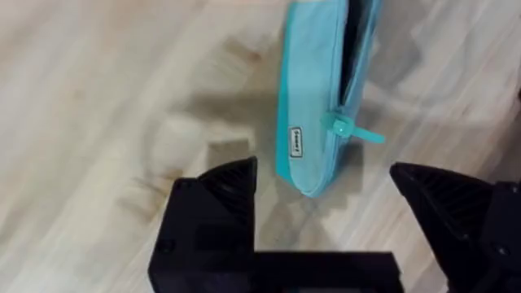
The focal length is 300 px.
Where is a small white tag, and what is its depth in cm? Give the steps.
Position in the image: (295, 130)
Edge pixels: (295, 127), (295, 157)
Size in pixels = 157 − 127 = 30 px
Actual size ≈ 3.0 cm
Depth = focal length × actual size / size in pixels = 300 × 3.0 / 30 = 30.0 cm
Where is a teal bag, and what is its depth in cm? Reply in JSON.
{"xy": [330, 25], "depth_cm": 25.3}
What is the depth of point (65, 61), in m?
0.312
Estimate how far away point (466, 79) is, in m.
0.360
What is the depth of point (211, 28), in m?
0.323
